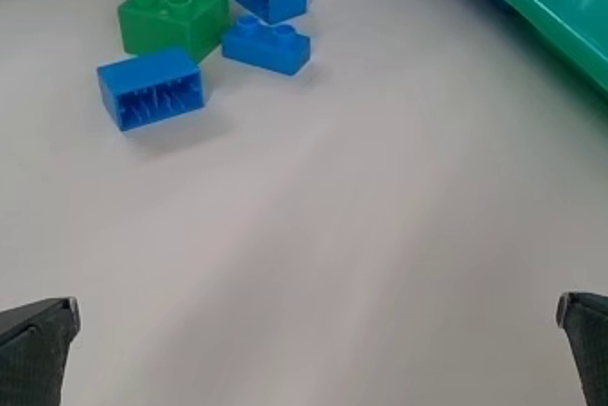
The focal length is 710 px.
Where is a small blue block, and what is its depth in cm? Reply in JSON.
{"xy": [146, 88], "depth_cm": 23.0}
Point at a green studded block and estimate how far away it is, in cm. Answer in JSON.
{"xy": [178, 11], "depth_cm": 25.5}
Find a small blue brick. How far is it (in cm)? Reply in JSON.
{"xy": [273, 47], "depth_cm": 25.7}
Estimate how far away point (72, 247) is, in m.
0.195
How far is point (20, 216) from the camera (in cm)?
20.4
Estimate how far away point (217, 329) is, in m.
0.175
